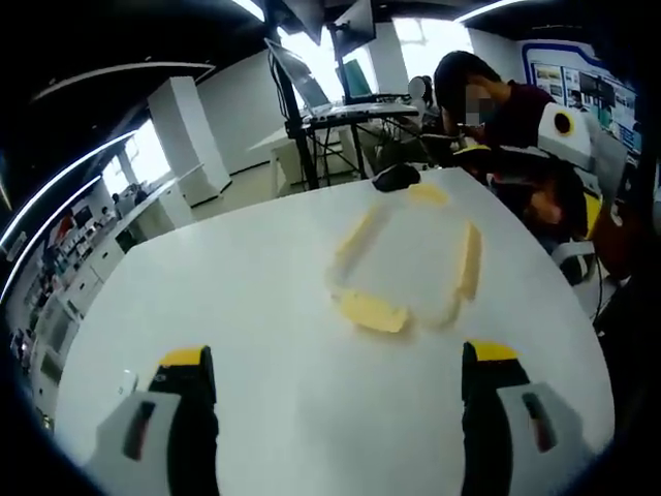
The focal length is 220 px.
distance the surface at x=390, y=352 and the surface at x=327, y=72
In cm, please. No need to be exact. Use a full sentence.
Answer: Measured point to point, the surface at x=390, y=352 and the surface at x=327, y=72 are 461 cm apart.
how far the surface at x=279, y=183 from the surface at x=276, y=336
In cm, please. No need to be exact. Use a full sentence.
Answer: The distance of the surface at x=279, y=183 from the surface at x=276, y=336 is about 286 cm.
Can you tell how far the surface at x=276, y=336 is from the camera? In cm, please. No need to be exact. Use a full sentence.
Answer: The camera is separated from the surface at x=276, y=336 by 21 cm.
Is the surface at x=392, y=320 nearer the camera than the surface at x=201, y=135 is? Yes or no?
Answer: yes
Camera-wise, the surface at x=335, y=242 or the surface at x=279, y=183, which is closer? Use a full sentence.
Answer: Of the surface at x=335, y=242 and the surface at x=279, y=183, nearest the camera position is the surface at x=335, y=242.
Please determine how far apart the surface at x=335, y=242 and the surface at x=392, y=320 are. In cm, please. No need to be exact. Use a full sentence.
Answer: The surface at x=392, y=320 lies at a distance from the surface at x=335, y=242 of about 16 cm.
